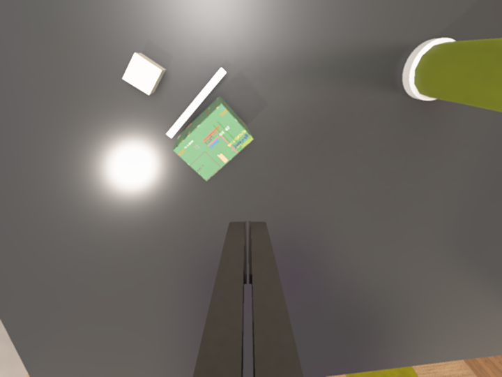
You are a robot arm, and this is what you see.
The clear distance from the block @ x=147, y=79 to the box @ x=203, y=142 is 0.07 meters.
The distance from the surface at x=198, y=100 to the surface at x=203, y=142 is 0.07 meters.
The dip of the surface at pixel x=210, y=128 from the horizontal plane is 0°.
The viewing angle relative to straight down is 27°.
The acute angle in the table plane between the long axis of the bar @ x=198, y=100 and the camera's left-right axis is 46°.
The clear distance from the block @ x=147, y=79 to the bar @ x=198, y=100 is 0.05 meters.
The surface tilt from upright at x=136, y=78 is 90°.
